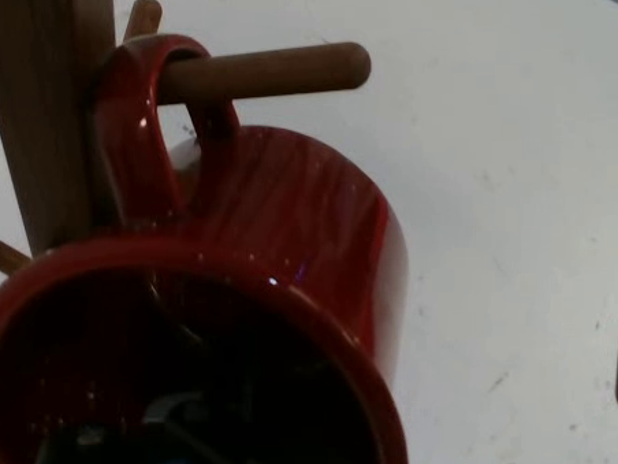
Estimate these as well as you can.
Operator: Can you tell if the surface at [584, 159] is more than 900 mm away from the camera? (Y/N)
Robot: N
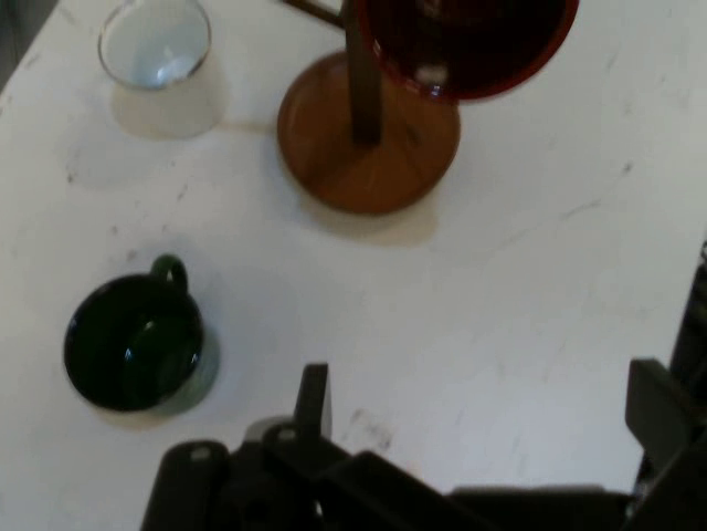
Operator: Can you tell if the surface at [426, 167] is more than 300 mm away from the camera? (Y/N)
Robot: Y
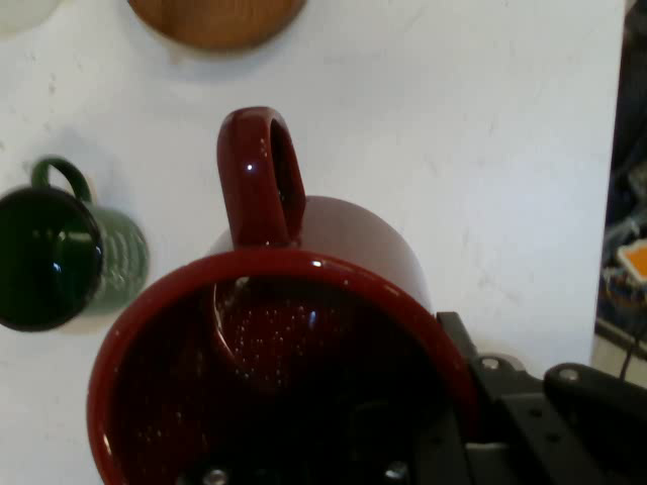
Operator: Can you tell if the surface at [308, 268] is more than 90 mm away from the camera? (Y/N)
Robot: Y
